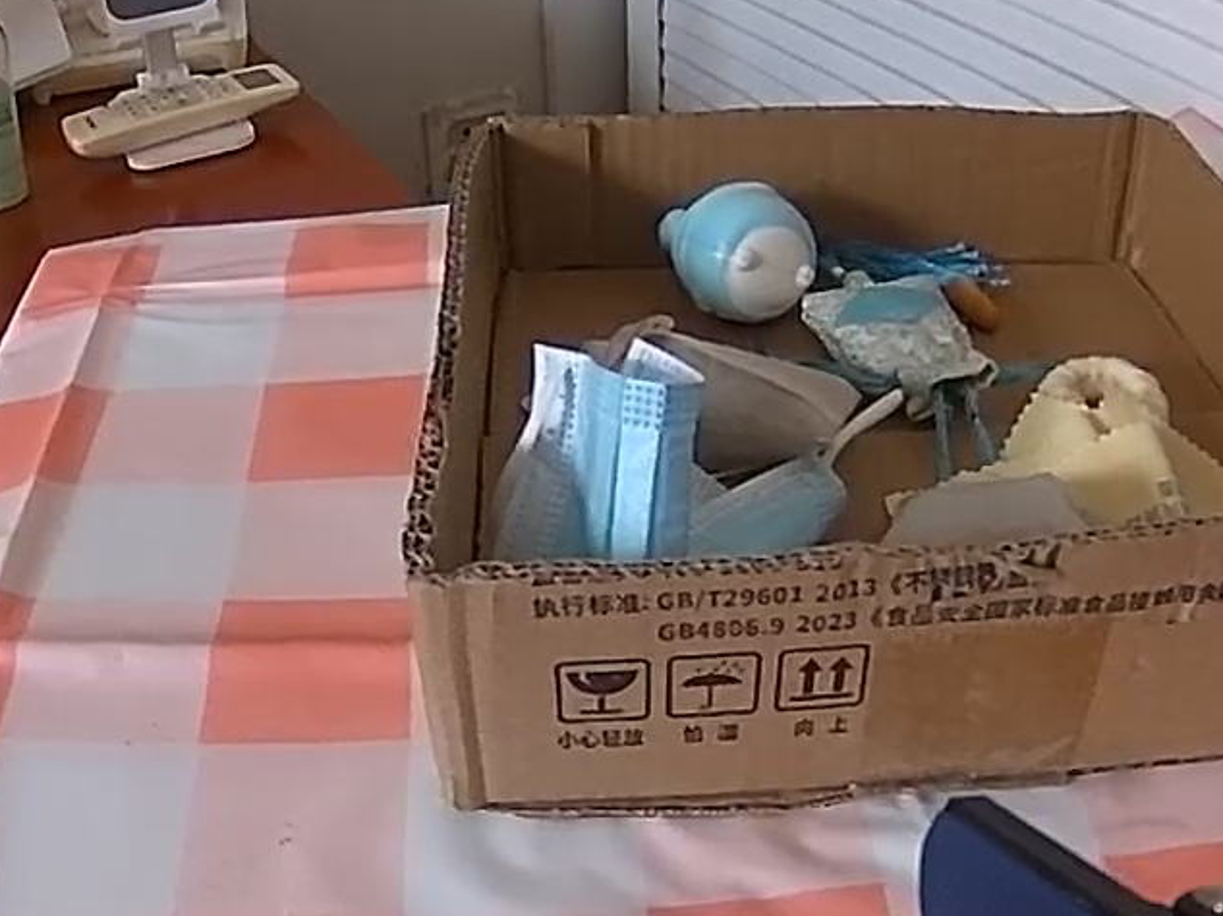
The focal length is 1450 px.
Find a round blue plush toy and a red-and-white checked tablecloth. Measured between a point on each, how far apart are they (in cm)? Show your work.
Round blue plush toy: pixel (735, 254), depth ~ 46.0 cm
Red-and-white checked tablecloth: pixel (277, 559), depth ~ 42.8 cm
Offset in the image plane ~ 17.3 cm
Depth offset = 46.0 - 42.8 = 3.2 cm
Distance = sqrt(offset in the image plane**2 + depth offset**2) = sqrt(17.3**2 + 3.2**2) = 17.6 cm
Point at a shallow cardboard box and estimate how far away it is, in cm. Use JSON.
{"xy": [936, 658], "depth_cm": 30.5}
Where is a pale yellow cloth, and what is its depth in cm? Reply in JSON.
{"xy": [1117, 457], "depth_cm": 37.0}
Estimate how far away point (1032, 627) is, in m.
0.299
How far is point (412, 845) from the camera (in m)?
0.341
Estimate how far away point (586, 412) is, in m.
0.330
